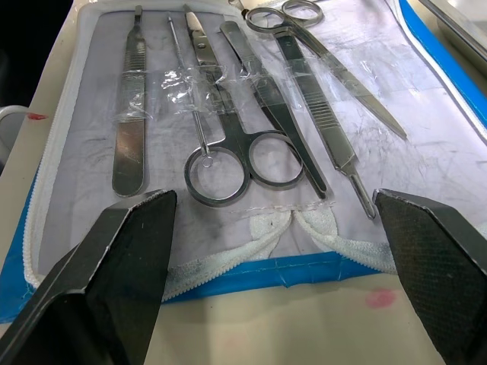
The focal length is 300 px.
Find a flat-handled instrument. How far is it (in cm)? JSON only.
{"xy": [130, 114], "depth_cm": 12.2}
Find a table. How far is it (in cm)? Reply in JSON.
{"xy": [304, 320], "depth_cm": 8.1}
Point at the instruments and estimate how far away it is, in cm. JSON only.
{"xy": [227, 117], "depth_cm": 12.1}
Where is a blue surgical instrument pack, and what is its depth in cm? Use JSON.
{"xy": [251, 163], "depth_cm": 10.8}
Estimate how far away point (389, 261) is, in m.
0.088
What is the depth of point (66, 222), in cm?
9.3
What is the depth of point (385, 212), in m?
0.091
